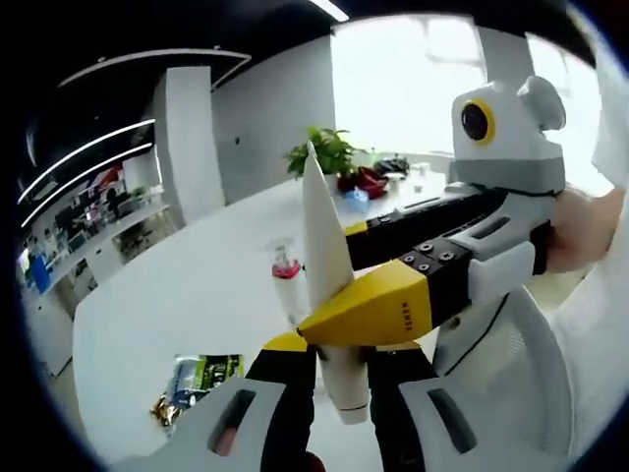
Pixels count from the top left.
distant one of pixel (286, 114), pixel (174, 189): pixel (286, 114)
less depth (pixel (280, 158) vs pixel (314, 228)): pixel (314, 228)
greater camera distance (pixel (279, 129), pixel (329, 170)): pixel (279, 129)
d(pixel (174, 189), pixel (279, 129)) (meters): 1.59
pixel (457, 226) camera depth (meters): 0.12
